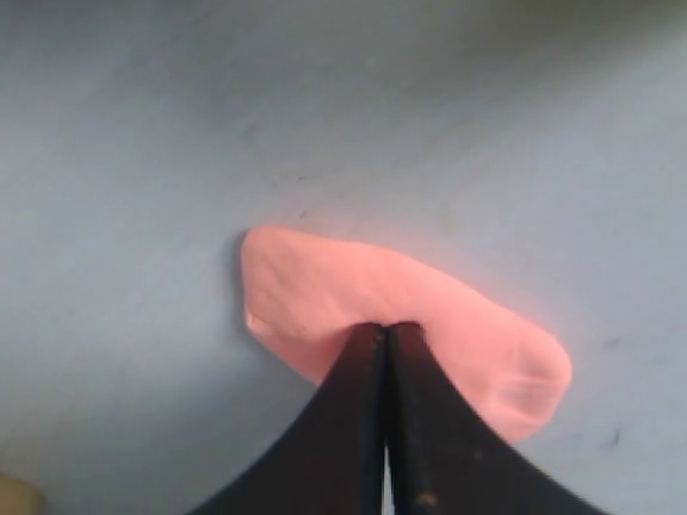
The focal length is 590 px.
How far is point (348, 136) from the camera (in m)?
0.116
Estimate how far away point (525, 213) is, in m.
0.117
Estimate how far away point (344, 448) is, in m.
0.074
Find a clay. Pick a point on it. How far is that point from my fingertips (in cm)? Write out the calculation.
Where the fingertips would meet: pixel (387, 370), depth ~ 12.0 cm
Clay: pixel (311, 285), depth ~ 11.8 cm
Ahead = object depth - fingertip depth = 11.8 - 12.0 = -0.2 cm
Right of the fingertips ~ -1.5 cm
Down from the fingertips ~ -1.8 cm
Distance = sqrt(ahead**2 + right**2 + down**2) = sqrt((-0.2)**2 + (-1.5)**2 + (-1.8)**2) = 2.4 cm
